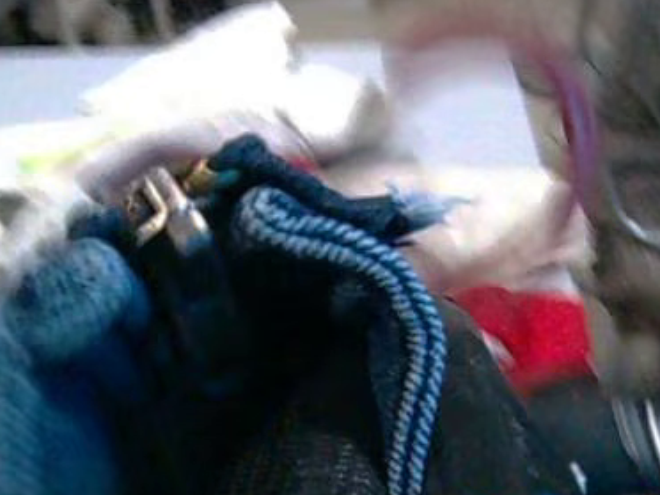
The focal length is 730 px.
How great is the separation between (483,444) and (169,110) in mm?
684

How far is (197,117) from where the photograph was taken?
0.446 meters

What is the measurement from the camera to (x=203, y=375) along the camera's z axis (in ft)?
0.249

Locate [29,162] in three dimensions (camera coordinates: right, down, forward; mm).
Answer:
(-280, -79, 667)

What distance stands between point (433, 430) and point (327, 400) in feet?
0.033

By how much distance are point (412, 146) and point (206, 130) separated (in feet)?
0.937

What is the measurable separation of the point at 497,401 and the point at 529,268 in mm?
490

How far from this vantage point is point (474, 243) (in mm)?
527

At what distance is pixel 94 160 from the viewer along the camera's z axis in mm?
394

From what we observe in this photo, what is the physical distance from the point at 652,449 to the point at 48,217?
304 millimetres

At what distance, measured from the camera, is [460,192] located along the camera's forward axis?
56.0 cm

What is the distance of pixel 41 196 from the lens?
0.394 m

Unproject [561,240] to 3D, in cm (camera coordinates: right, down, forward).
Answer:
(17.5, -0.5, 55.4)

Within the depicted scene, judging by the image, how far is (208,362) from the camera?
0.250ft

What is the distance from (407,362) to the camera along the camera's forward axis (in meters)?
0.065

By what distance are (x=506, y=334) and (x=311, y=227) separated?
0.351m

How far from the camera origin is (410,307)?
0.220 feet

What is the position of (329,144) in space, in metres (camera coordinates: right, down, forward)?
(0.000, -0.071, 0.506)
